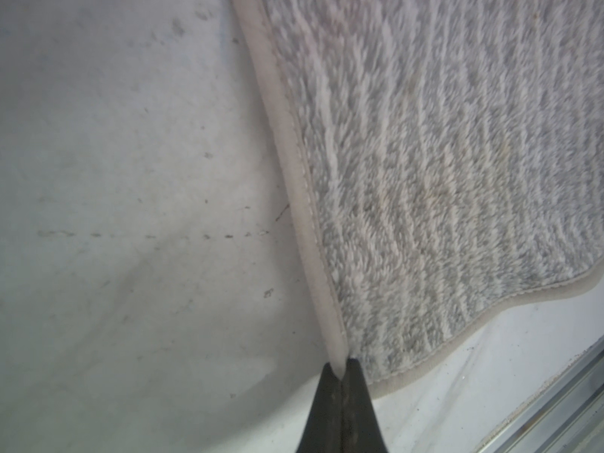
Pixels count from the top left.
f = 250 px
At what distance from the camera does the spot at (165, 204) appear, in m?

0.08 meters.

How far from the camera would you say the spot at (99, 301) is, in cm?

8 centimeters.

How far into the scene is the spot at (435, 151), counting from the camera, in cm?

9 centimeters.

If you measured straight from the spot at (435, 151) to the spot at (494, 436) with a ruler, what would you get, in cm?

17 centimeters.

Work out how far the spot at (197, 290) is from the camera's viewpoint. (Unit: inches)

3 inches.

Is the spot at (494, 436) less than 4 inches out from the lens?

No.

